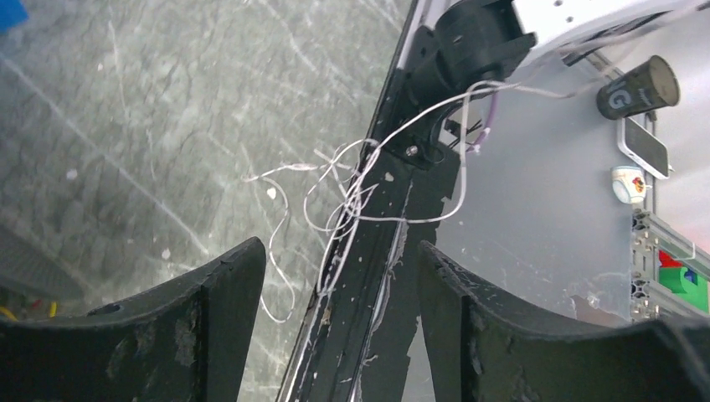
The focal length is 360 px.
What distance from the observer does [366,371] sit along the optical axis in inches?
13.81

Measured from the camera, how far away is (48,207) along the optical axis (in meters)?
0.273

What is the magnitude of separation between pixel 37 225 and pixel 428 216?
1.182ft

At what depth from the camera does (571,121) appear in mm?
597

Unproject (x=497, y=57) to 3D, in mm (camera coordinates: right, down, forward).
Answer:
(130, -132, 326)

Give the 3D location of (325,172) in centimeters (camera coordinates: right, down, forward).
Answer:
(-3.0, -3.2, 38.2)

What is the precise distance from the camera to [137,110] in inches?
12.43

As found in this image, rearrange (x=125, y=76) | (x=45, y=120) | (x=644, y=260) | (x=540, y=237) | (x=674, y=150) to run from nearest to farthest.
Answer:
(x=45, y=120) → (x=125, y=76) → (x=540, y=237) → (x=644, y=260) → (x=674, y=150)

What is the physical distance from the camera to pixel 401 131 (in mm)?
425

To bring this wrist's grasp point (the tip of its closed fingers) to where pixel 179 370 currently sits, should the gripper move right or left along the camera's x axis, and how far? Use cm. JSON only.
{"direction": "left", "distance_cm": 3.1}

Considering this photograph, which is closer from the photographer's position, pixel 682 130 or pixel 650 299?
pixel 650 299

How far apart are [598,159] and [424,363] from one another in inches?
18.74

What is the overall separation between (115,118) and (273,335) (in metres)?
0.233

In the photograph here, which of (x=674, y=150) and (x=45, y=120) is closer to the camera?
(x=45, y=120)

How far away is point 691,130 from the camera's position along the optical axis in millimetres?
1047

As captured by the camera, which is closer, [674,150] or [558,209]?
[558,209]

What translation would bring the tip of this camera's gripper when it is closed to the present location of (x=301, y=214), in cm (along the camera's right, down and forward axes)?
(-4.6, -0.6, 21.2)

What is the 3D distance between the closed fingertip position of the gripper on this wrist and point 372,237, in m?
0.242

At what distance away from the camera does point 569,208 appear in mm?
549

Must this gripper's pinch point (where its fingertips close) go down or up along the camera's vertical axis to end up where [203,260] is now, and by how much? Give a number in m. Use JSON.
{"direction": "down", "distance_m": 0.032}

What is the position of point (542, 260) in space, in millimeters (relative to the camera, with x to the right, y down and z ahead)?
(260, 79, 497)

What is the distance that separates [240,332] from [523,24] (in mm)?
353

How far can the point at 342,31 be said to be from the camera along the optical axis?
0.432 m

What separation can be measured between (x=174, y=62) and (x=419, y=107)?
0.880 feet

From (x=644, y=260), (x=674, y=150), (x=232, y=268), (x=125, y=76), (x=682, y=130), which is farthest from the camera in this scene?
(x=674, y=150)

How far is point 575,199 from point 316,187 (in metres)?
0.426

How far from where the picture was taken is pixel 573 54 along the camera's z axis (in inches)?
24.62
